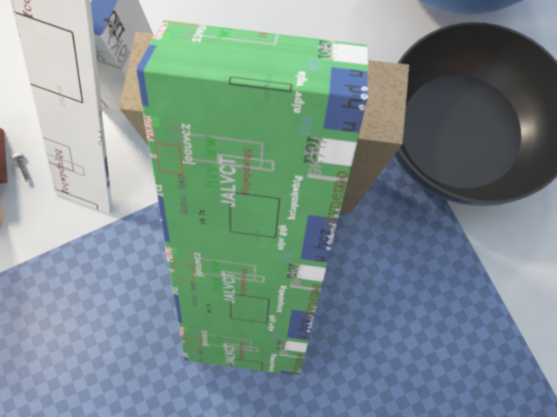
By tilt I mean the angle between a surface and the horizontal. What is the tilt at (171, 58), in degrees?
30 deg

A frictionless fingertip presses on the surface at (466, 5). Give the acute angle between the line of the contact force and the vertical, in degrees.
80 deg

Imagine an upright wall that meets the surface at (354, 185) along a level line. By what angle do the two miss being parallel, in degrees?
0 deg

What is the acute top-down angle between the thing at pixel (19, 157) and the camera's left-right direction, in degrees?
63 deg

